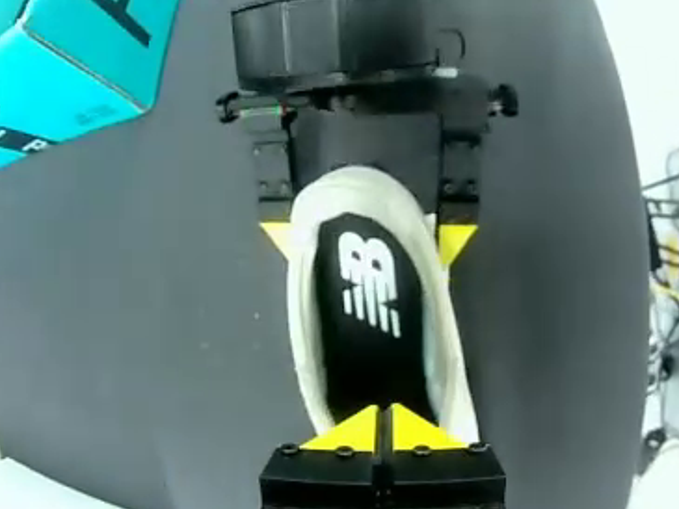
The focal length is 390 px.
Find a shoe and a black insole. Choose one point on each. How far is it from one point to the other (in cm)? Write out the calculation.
Shoe: at (372, 324), depth ≈ 21.6 cm
Black insole: at (369, 285), depth ≈ 21.5 cm
Offset across the image ≈ 2.2 cm
Depth offset = 21.6 - 21.5 = 0.1 cm
Straight-line distance = √(offset across the image² + depth offset²) = √(2.2² + 0.1²) = 2.2 cm
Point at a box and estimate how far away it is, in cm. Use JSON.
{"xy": [82, 71], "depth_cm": 17.9}
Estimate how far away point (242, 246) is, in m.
0.260
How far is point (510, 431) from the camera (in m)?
0.247
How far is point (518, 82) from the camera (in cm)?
26.0
